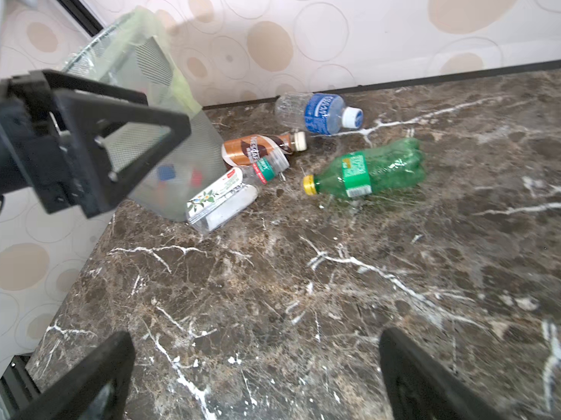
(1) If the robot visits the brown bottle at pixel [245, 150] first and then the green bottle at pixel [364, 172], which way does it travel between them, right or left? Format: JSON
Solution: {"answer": "right"}
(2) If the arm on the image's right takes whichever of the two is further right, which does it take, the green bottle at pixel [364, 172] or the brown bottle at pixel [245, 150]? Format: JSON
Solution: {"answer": "the green bottle"}
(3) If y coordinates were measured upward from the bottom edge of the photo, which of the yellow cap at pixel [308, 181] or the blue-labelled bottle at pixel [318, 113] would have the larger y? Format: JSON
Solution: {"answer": "the blue-labelled bottle"}
